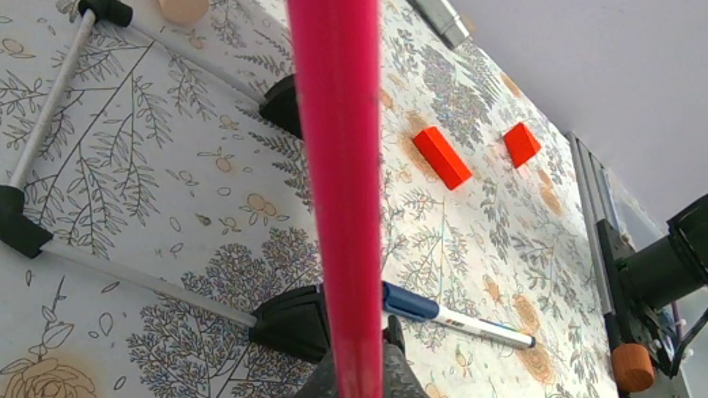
[request] Teleop check — nudging the hand 6 cm forward, would it still be short of the marker near 404,304? (Y/N)
[reply] Y.
[request] Sideways, where's the marker near 404,304 compared to the fingertips, in cm? Round it. Number only. Use signs: + is right.
[reply] 2
